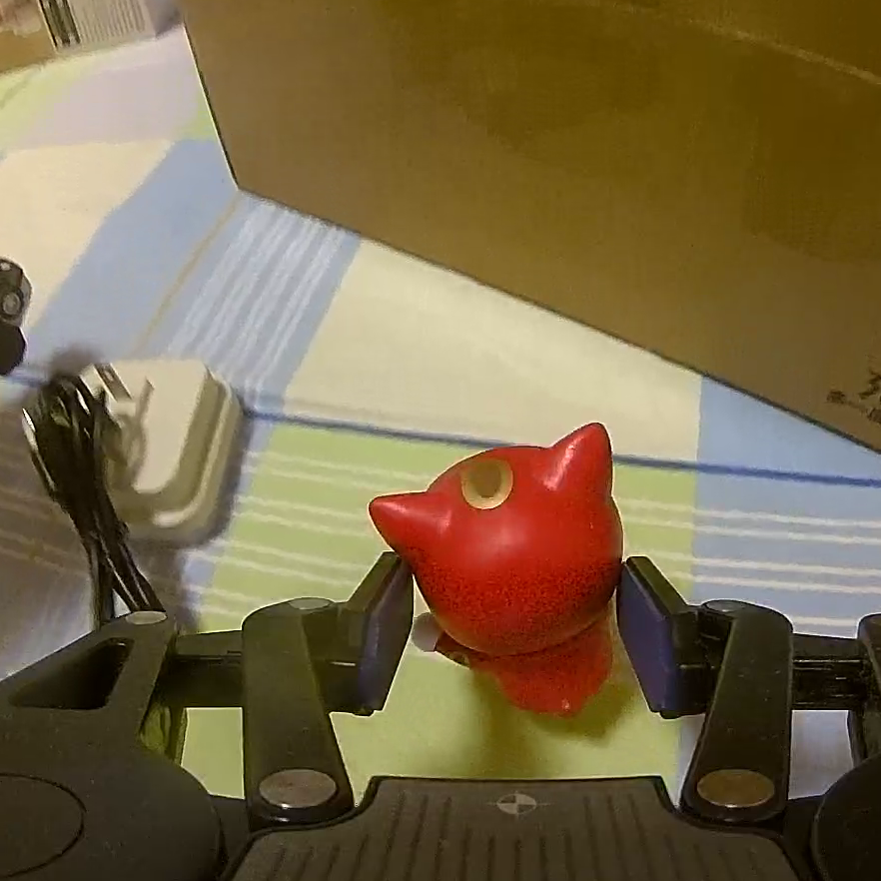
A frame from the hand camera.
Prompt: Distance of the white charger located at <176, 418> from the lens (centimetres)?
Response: 22.4cm

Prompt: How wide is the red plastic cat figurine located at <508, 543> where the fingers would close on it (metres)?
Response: 0.037m

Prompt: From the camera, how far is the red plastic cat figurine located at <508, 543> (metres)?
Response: 0.126m

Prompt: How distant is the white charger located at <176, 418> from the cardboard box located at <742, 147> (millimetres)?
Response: 188mm

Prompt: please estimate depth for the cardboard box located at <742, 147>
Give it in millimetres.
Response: 182mm

